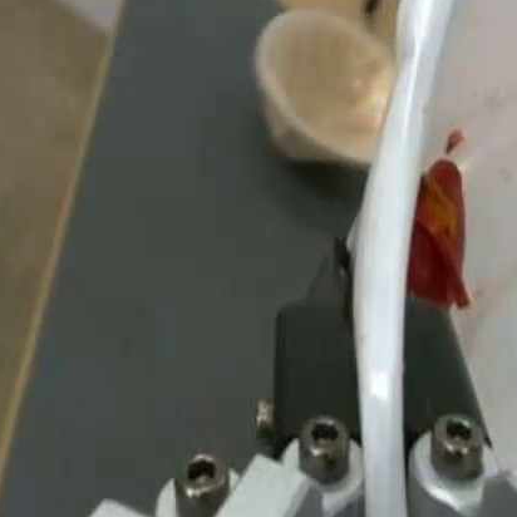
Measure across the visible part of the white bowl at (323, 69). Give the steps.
True size ≈ 15.1 cm
Edges: (313, 160), (330, 13)
Size in pixels = sqrt((330 - 313)^2 + (160 - 13)^2) = 148 px
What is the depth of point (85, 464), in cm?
44.1
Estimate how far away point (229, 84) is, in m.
0.68
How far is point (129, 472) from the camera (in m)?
0.46
